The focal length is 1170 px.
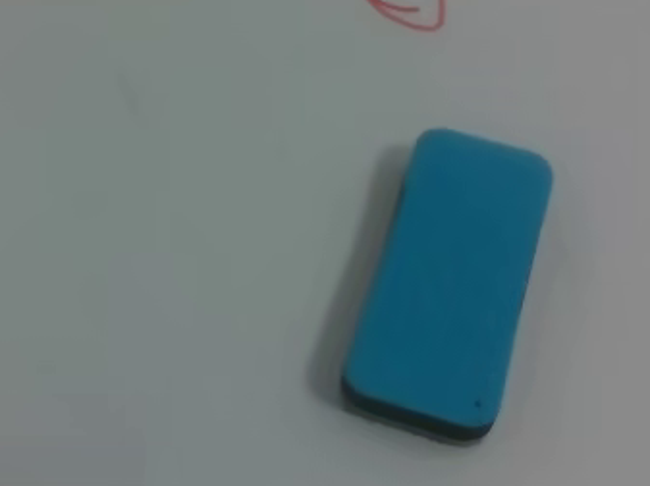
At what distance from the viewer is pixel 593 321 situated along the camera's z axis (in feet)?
1.377

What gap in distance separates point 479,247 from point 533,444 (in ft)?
0.223

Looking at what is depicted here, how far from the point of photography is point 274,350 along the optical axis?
401mm

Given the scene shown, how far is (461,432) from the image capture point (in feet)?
1.268

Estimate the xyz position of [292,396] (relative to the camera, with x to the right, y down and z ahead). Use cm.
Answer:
(-1.1, 5.1, 39.4)

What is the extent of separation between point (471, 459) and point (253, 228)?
4.30 inches

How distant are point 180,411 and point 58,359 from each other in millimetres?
45

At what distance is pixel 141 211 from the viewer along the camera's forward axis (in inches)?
16.44

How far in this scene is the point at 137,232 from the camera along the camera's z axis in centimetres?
41.4

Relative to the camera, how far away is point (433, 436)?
392 mm

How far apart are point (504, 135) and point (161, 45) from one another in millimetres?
135

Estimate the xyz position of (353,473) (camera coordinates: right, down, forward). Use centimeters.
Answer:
(0.9, 7.5, 38.5)

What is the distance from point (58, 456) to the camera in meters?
0.375

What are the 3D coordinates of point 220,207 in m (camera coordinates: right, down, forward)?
(-0.038, -0.013, 0.422)

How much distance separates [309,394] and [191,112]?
0.117 metres

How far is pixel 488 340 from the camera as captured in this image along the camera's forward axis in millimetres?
395

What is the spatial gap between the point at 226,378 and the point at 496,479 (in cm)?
9.3

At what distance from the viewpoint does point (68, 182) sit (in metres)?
0.420
